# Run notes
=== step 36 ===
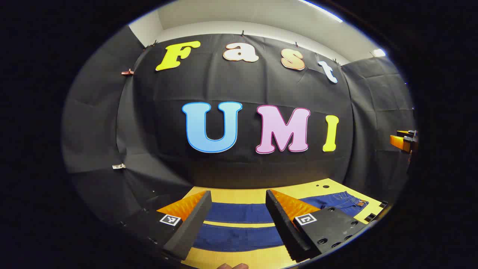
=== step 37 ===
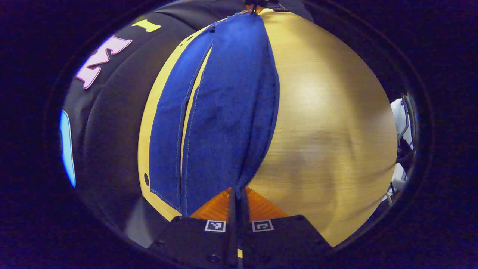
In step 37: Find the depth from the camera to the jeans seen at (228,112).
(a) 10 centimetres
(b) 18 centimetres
b
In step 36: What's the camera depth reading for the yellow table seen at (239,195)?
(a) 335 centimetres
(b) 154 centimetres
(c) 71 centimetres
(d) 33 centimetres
c
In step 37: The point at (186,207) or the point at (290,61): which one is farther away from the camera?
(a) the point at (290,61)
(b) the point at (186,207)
b
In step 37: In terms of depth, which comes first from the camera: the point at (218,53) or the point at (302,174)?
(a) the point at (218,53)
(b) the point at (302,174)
b
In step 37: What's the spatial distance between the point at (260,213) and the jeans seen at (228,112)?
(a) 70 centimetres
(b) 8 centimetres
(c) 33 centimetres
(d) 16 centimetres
d
